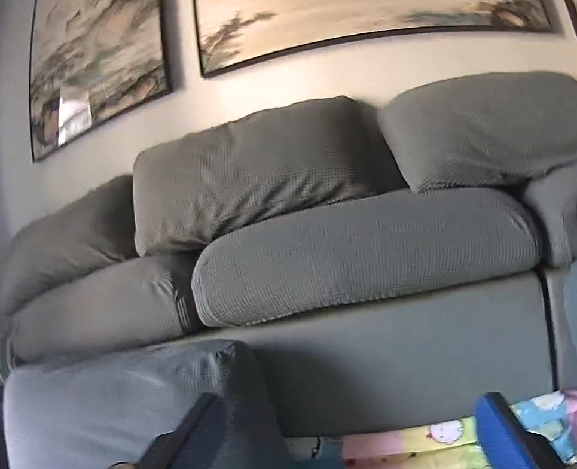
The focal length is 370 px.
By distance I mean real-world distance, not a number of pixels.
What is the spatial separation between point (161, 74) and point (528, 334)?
1.120 metres

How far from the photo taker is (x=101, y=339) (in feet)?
2.492

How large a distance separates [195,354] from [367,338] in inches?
13.07

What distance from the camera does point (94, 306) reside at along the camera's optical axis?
78.4cm

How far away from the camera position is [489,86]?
70.4cm

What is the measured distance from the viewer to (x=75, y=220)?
85.4 cm

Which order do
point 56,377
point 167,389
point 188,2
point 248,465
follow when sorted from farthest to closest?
point 188,2 → point 56,377 → point 167,389 → point 248,465

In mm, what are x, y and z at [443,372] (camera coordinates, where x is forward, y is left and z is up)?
(638, -302, -268)

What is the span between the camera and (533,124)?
2.141 ft

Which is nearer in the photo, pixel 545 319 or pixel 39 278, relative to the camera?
pixel 545 319

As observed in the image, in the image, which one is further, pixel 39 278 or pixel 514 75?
pixel 39 278

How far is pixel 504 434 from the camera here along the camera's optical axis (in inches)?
2.88

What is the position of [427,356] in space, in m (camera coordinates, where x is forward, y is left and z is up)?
(0.652, -0.268, -0.235)

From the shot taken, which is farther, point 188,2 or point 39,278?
point 188,2

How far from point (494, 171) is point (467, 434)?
1.765 ft

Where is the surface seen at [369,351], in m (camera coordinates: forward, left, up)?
(0.680, -0.157, -0.227)

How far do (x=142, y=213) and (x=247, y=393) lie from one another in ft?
1.538

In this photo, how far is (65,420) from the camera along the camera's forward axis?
0.578 meters

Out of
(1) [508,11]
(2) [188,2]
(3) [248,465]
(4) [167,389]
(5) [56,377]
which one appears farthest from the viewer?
(2) [188,2]

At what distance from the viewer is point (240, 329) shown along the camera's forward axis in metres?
0.744

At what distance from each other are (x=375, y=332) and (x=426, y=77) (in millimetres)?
636

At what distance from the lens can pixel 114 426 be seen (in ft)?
1.834

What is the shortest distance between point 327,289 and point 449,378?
0.994 feet
